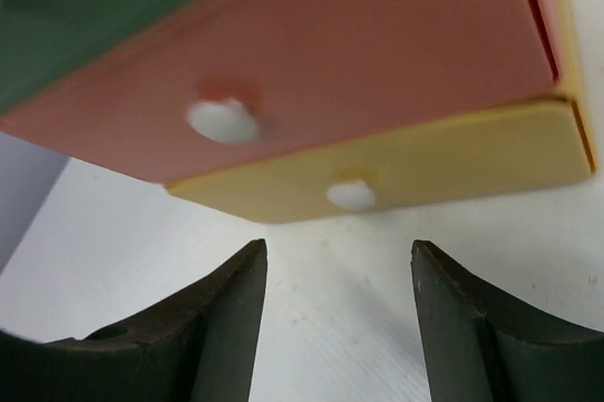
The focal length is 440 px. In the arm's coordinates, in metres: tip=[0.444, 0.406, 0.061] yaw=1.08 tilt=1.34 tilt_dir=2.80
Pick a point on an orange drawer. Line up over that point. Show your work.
Orange drawer: at (349, 37)
Spot straight below the gripper: (424, 290)
Offset right in the picture ≈ 0.039 m (as if seen from straight overhead; perspective puts the point's pixel left of the landing spot)
Offset up in the picture ≈ 0.035 m
Picture right, in the arm's axes = (cos(yaw), sin(yaw)) = (cos(1.08), sin(1.08)) = (0.471, 0.882)
Picture up, in the arm's axes = (-sin(yaw), cos(yaw)) = (-0.882, 0.471)
Move = offset right × picture right + offset up × picture up = 0.039 × (0.471, 0.882) + 0.035 × (-0.882, 0.471) = (-0.013, 0.051) m
Target = tip + move = (0.444, 0.406) + (-0.013, 0.051) = (0.431, 0.457) m
Distance to move = √((-0.013)² + 0.051²) = 0.053 m
Already lined up (within 0.02 m)? 0.053 ≥ 0.02, so no
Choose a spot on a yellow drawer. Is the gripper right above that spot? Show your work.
Yellow drawer: at (426, 153)
Spot straight below the gripper: (424, 290)
Offset right in the picture ≈ 0.031 m
Offset up in the picture ≈ 0.036 m
Picture right, in the arm's axes = (cos(yaw), sin(yaw)) = (cos(1.08), sin(1.08)) = (0.471, 0.882)
Picture up, in the arm's axes = (-sin(yaw), cos(yaw)) = (-0.882, 0.471)
Move = offset right × picture right + offset up × picture up = 0.031 × (0.471, 0.882) + 0.036 × (-0.882, 0.471) = (-0.017, 0.044) m
Target = tip + move = (0.444, 0.406) + (-0.017, 0.044) = (0.427, 0.450) m
Distance to move = √((-0.017)² + 0.044²) = 0.047 m
Lined up (within 0.02 m)? 0.047 ≥ 0.02, so no
